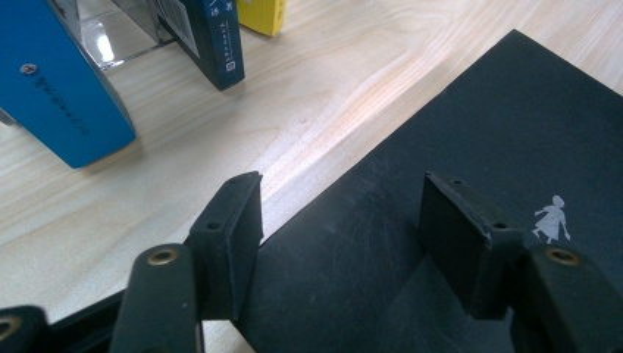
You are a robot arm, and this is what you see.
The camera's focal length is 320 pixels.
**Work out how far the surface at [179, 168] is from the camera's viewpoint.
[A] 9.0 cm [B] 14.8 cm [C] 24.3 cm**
[B] 14.8 cm

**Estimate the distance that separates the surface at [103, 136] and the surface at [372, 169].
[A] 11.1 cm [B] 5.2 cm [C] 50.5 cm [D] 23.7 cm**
[A] 11.1 cm

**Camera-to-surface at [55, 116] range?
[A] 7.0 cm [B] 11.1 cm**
[B] 11.1 cm

